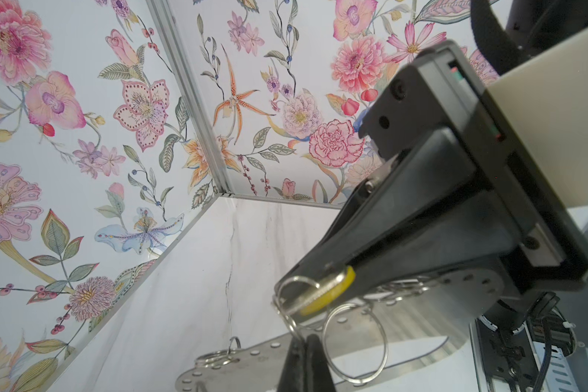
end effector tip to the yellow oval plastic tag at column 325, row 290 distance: 31 millimetres
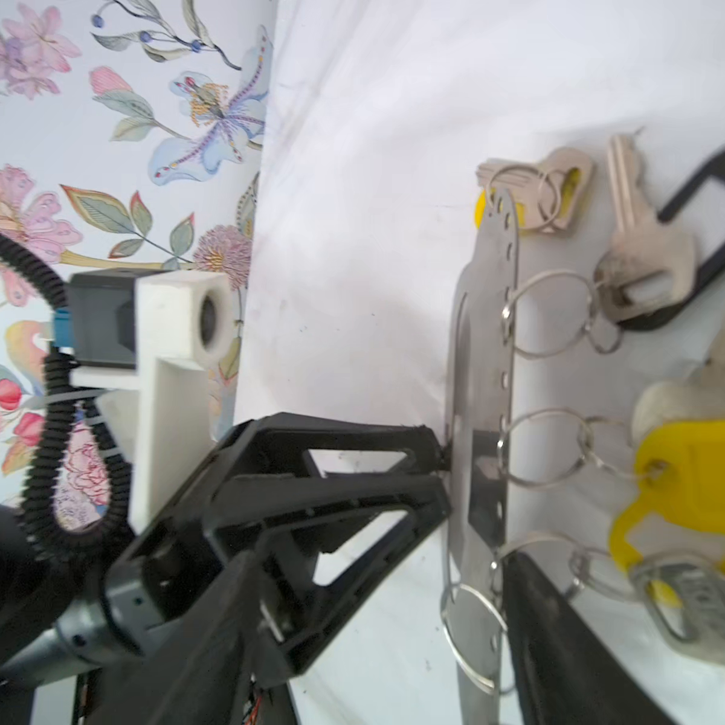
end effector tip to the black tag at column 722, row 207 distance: 116 millimetres
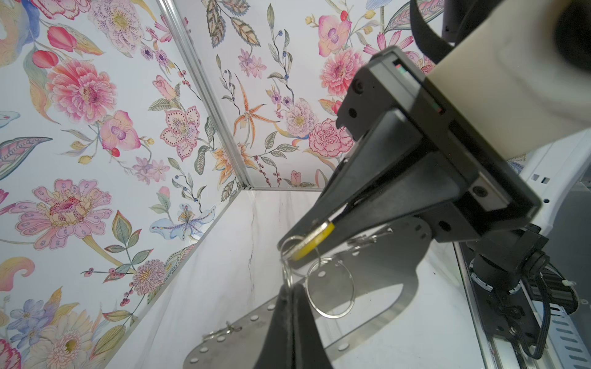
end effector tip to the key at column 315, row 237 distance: 32 millimetres
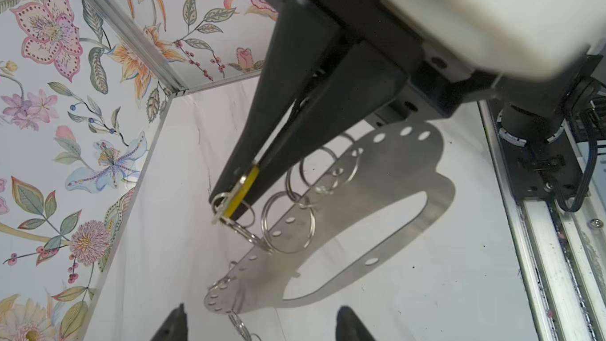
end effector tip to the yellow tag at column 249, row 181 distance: 45 millimetres
